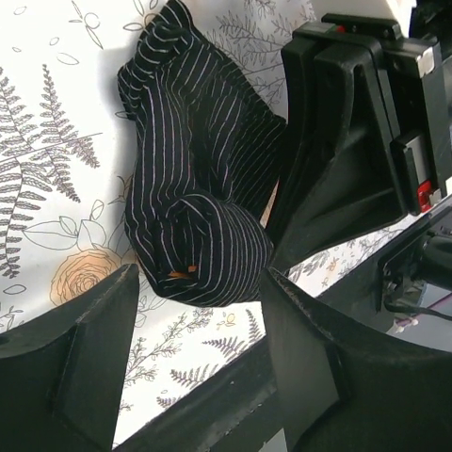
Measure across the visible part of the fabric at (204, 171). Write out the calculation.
True span ≈ 13.9 cm
Opposite edges: (197, 31), (212, 305)
Span in the image = √((212 − 197)² + (305 − 31)²) = 274 px
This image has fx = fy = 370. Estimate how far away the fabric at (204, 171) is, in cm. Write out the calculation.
Distance from the camera = focal length × true span / span in the image = 370 × 13.9 / 274 = 18.8 cm
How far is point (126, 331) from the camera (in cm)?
12.7
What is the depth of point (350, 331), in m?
0.081
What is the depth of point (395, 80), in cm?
15.5
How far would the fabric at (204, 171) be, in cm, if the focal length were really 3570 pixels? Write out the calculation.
Distance from the camera = focal length × true span / span in the image = 3570 × 13.9 / 274 = 181.1 cm
